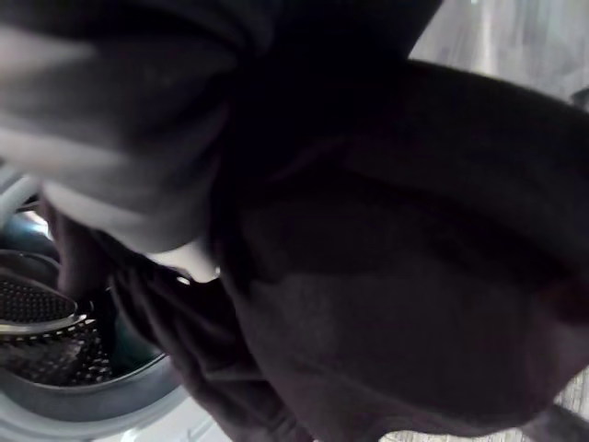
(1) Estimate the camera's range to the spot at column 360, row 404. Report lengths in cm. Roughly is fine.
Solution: 10 centimeters
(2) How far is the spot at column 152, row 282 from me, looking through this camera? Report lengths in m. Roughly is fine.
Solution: 0.12 meters
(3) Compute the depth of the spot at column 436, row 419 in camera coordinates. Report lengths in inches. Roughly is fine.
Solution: 4 inches
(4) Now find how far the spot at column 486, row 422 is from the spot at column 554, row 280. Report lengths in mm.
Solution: 47 millimeters
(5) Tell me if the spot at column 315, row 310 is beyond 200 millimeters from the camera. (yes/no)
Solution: no
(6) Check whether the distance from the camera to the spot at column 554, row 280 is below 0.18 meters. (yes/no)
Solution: yes
